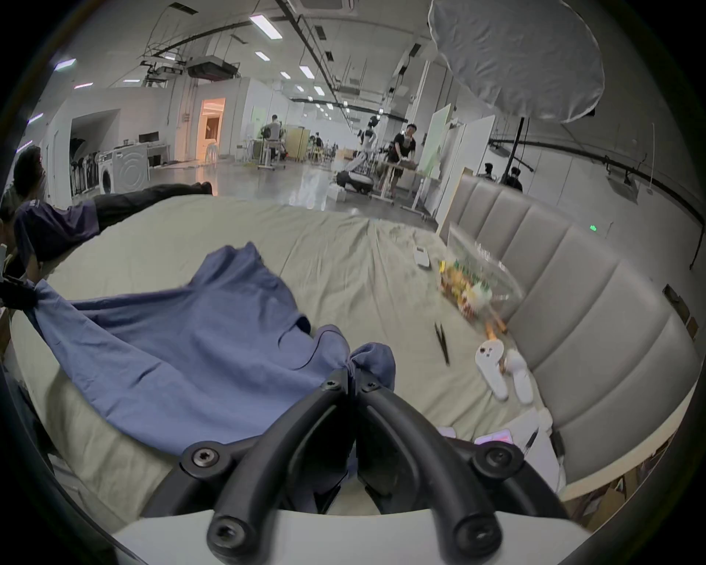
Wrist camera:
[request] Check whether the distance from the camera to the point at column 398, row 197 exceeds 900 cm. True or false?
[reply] False
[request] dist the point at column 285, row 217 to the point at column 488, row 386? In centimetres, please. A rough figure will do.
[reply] 83 cm
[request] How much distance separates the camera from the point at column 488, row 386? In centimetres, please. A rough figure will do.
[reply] 32 cm
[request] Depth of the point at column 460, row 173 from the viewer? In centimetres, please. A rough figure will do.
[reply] 83 cm
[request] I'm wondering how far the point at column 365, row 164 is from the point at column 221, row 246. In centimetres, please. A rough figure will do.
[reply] 392 cm
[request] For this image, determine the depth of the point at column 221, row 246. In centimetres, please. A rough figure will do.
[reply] 51 cm
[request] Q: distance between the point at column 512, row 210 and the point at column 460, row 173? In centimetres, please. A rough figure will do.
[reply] 45 cm
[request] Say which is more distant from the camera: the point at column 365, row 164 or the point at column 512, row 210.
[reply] The point at column 365, row 164
